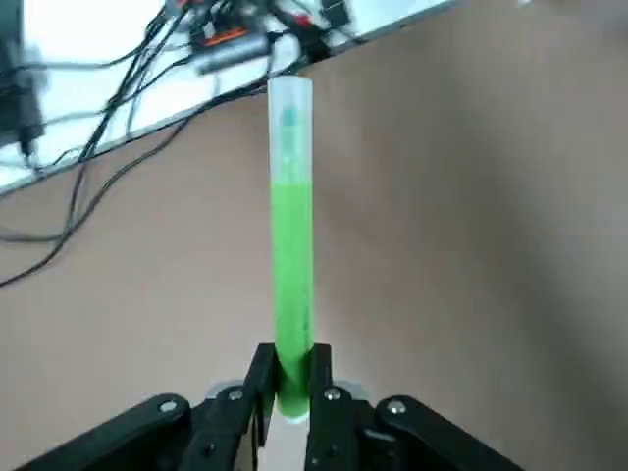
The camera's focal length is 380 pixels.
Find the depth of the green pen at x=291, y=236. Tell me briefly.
Looks like 13.3 centimeters.

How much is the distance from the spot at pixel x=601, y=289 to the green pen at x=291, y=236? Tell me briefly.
Close to 47.0 centimeters.

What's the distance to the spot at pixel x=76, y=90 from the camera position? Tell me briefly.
I'd say 49.3 centimeters.

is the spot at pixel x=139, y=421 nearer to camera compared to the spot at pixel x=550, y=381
yes

